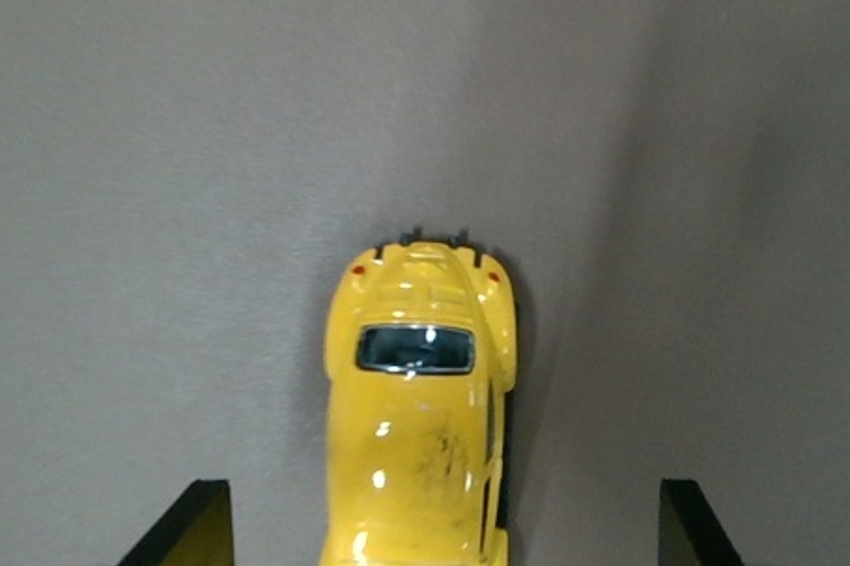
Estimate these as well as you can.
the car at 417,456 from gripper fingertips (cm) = 1.1
